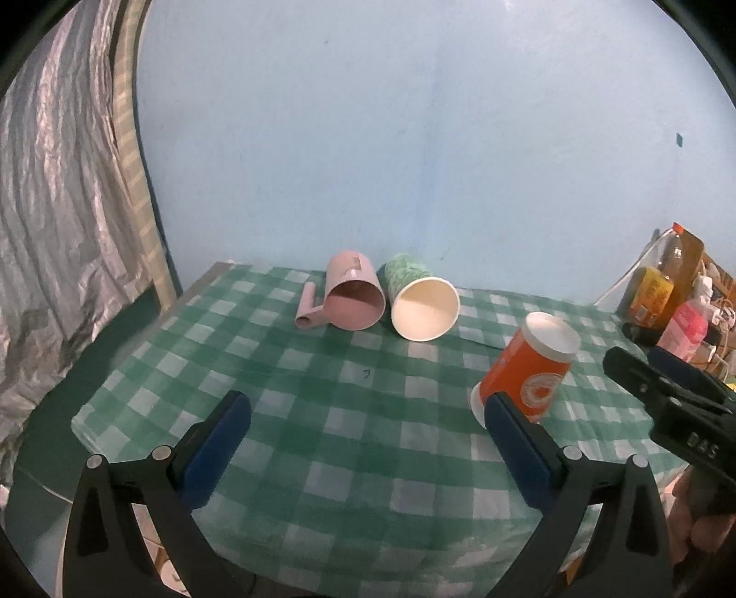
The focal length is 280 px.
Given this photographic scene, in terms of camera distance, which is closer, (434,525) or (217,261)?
(434,525)

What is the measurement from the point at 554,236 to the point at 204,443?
54.3 centimetres

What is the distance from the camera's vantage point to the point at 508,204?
39.3 cm

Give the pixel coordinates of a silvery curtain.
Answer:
(46, 207)

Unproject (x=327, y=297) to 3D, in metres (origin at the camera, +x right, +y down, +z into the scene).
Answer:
(-0.045, -0.014, 0.332)

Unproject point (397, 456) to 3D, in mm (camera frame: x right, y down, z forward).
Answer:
(27, 127, 219)

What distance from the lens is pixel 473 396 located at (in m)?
0.279

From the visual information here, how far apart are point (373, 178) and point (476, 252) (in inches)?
8.22

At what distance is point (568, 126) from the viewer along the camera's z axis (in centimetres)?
29.6

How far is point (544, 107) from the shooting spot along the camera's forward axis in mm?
289

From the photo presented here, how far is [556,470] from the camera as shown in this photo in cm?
5.5

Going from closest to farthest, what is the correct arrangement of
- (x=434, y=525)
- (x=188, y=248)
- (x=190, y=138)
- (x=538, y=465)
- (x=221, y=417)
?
(x=538, y=465) → (x=221, y=417) → (x=434, y=525) → (x=190, y=138) → (x=188, y=248)

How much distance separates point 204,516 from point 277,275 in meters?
0.375

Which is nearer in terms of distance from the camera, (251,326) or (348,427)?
(348,427)

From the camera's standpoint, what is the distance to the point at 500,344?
0.359m

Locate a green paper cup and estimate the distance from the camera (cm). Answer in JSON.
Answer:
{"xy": [421, 299], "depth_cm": 37.9}

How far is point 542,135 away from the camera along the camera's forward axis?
317mm

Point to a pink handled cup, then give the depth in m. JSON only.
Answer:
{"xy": [352, 297], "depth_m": 0.386}

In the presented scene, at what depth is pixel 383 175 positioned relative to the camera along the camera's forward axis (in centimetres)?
39.1

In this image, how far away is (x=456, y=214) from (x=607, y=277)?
380mm
